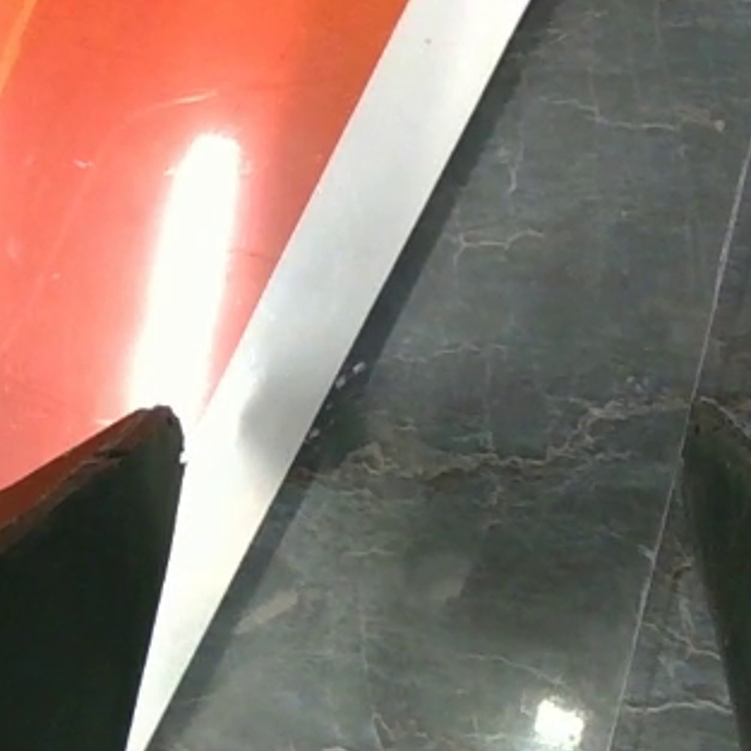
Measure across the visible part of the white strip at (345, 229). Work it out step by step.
Physical size ≈ 1.6 cm
Edge pixels: (307, 209), (396, 255)
Size in the image = √((396 - 307)² + (255 - 209)²) = 100 px
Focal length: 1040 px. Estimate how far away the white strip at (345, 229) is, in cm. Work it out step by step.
Depth = focal length × physical size / size in the image = 1040 × 1.6 / 100 = 16.6 cm
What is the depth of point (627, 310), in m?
0.154
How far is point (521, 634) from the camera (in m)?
0.162
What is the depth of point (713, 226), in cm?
15.0
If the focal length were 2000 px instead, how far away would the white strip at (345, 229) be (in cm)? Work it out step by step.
Depth = focal length × physical size / size in the image = 2000 × 1.6 / 100 = 32.0 cm
